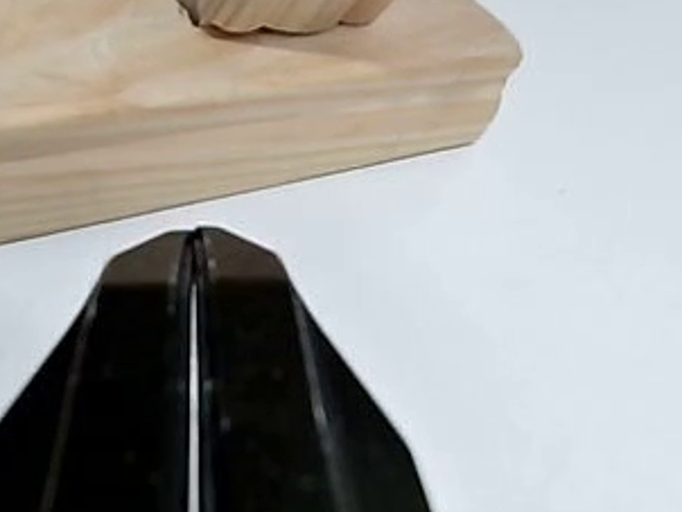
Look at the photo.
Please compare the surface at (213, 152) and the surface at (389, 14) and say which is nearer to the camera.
the surface at (213, 152)
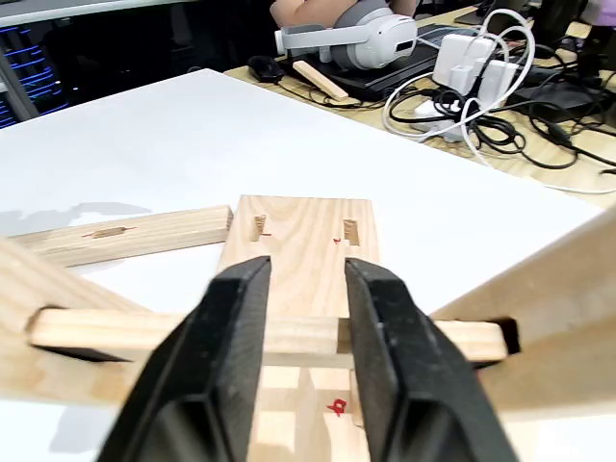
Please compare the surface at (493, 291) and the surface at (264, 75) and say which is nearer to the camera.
the surface at (493, 291)
